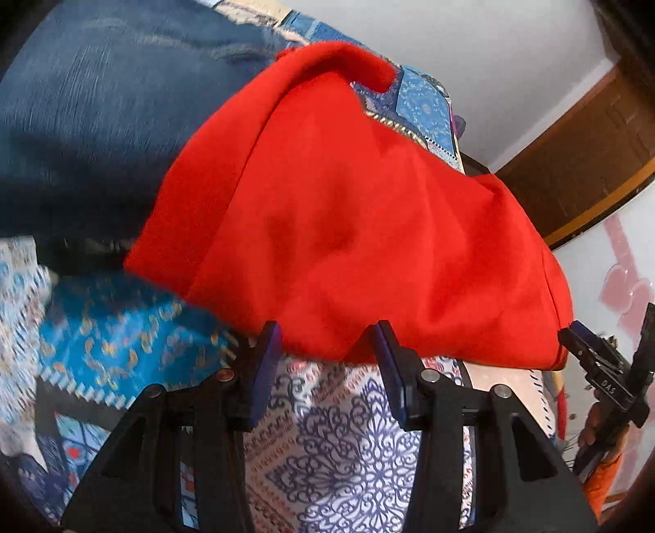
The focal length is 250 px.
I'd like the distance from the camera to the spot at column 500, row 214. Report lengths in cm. 17.7 cm.
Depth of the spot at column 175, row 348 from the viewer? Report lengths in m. 0.155 m.
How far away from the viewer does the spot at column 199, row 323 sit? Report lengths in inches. 6.6 in.
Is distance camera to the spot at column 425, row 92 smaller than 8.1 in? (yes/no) No.
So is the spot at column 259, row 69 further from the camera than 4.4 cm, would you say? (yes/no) Yes.
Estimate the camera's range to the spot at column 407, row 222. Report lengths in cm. 12.5 cm.
